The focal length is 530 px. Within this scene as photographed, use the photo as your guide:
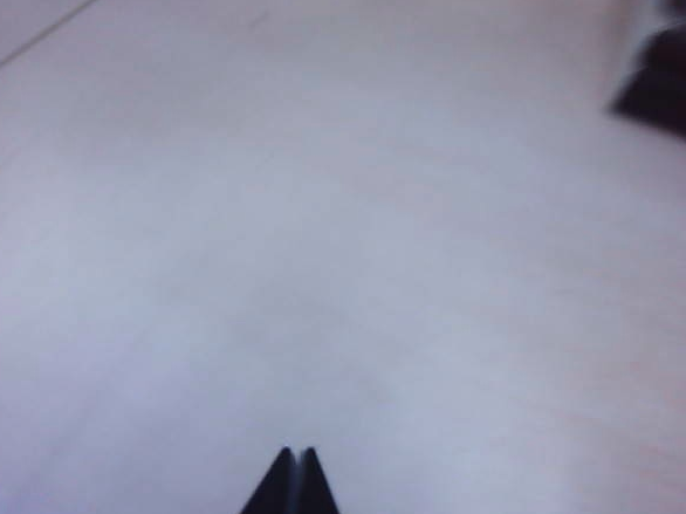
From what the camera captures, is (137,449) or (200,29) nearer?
(137,449)

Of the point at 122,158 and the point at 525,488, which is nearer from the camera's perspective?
the point at 525,488

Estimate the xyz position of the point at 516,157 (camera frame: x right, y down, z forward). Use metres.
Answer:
(0.097, -0.055, 0.295)

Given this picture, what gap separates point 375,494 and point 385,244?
11.0 cm

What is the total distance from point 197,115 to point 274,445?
0.594 ft

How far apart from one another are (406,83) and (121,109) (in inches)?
6.44

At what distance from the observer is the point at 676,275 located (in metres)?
0.26

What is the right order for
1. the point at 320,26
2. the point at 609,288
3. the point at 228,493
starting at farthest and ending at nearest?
the point at 320,26
the point at 609,288
the point at 228,493

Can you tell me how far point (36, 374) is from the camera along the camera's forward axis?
200 millimetres

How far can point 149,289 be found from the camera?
0.737 ft

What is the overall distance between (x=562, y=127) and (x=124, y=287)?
0.25m

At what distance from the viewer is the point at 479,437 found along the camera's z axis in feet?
0.67

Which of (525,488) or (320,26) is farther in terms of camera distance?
(320,26)

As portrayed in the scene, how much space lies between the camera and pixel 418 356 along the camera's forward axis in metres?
0.22

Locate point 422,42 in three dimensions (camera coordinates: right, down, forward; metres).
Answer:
(0.052, -0.141, 0.348)

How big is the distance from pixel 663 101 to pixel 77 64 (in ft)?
1.10

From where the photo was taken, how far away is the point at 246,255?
9.42 inches

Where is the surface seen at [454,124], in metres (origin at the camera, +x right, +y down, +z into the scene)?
(0.064, -0.076, 0.305)

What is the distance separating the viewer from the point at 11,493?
176 millimetres

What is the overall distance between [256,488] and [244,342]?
0.185 feet

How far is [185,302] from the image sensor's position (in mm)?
223

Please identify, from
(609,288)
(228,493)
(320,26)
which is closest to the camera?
(228,493)

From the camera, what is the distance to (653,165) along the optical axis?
303mm
